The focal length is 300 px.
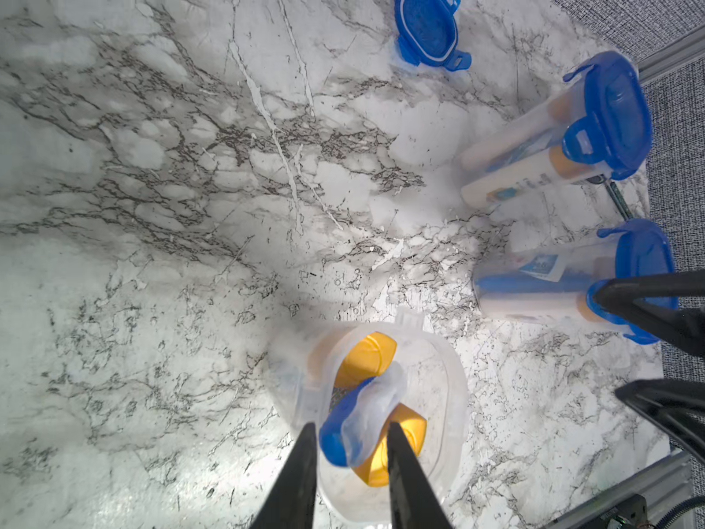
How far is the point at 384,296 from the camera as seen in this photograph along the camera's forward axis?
283mm

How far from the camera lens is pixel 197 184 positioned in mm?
214

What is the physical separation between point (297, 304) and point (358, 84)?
204mm

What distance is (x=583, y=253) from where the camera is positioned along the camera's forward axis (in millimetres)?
246

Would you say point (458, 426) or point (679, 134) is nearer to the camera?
point (458, 426)

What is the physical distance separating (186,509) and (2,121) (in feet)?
0.83

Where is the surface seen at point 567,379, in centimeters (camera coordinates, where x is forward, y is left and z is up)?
(41.1, -29.5, -14.8)

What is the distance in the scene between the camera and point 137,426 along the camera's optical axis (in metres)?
0.19

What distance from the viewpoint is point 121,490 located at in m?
0.18

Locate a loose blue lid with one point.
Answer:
(428, 29)

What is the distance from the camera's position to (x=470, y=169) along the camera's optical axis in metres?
0.33

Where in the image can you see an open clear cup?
(449, 394)

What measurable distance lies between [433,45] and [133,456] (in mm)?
438

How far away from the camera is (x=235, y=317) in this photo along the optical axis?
0.721 ft

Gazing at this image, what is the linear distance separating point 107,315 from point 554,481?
0.51 metres

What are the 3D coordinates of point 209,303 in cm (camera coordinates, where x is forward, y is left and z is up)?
(21.2, 10.4, -2.7)

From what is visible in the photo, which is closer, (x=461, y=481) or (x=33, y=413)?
(x=33, y=413)

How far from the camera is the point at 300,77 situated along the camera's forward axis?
25.9 cm

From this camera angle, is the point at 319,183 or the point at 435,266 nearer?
the point at 319,183
